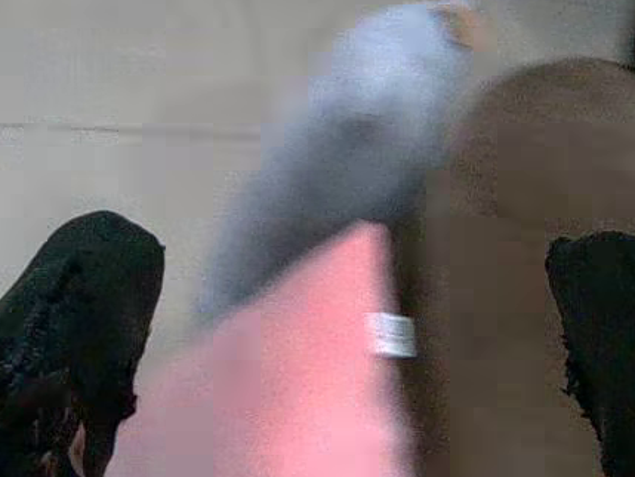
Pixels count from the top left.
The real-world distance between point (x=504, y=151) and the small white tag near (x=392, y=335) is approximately 15 centimetres.
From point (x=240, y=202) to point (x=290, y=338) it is 21 centimetres.
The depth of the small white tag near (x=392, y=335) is 37 centimetres.
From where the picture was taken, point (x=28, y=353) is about 6 centimetres away.
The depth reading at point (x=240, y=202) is 56 centimetres.
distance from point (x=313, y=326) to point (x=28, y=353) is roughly 32 centimetres
